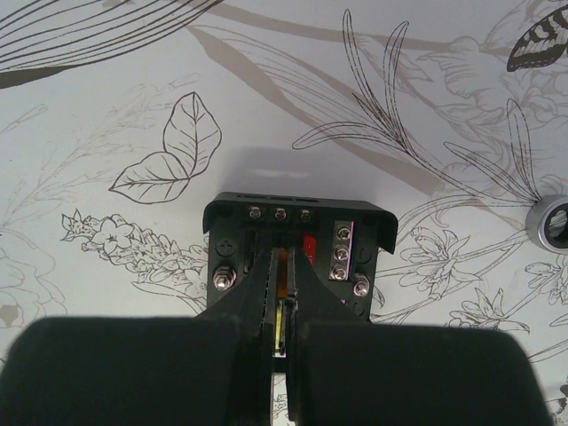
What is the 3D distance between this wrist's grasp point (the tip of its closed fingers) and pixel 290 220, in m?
0.023

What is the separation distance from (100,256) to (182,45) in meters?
0.116

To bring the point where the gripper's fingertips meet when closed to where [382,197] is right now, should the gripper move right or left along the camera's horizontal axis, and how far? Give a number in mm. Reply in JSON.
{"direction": "right", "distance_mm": 58}

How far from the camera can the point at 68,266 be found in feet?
0.607

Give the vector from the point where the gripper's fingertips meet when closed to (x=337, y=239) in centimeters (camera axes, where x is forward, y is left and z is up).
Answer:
(1.8, -3.0, 0.6)

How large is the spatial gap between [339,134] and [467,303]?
0.127 m

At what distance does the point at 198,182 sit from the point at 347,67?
3.81 inches

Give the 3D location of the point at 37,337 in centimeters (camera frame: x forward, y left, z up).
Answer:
(3.3, 2.4, -1.2)

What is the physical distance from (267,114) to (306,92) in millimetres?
23

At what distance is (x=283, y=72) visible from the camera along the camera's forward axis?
0.573 feet

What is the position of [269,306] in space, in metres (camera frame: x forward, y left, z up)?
(0.085, 0.004, -0.022)

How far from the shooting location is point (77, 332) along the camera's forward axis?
3.3 cm

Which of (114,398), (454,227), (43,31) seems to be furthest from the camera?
(454,227)

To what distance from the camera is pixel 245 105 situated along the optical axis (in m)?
0.176

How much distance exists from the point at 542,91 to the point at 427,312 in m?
0.138

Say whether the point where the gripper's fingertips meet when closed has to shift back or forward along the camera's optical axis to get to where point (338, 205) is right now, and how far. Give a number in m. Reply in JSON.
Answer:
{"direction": "forward", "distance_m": 0.020}

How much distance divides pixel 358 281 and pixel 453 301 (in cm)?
7.5

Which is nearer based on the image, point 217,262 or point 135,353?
point 135,353

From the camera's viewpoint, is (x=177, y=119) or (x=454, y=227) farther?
(x=454, y=227)

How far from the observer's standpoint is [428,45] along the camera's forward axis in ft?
0.583

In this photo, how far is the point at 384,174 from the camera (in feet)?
0.619

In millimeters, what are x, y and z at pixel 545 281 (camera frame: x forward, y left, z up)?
(209, -157, -40)

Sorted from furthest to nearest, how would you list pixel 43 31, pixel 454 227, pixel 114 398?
1. pixel 454 227
2. pixel 43 31
3. pixel 114 398

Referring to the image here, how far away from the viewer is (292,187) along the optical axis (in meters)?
0.186

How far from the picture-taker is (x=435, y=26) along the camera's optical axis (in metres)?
0.176

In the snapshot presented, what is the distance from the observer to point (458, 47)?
0.588 ft
